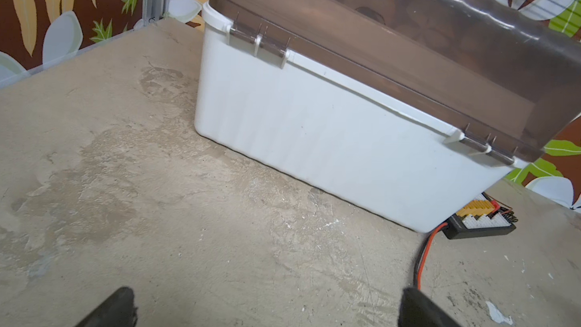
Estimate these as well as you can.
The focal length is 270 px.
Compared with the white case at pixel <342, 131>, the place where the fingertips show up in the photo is lower.
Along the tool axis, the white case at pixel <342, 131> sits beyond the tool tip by 18.2 centimeters.
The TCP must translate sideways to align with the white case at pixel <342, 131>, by 7.7 centimeters right.
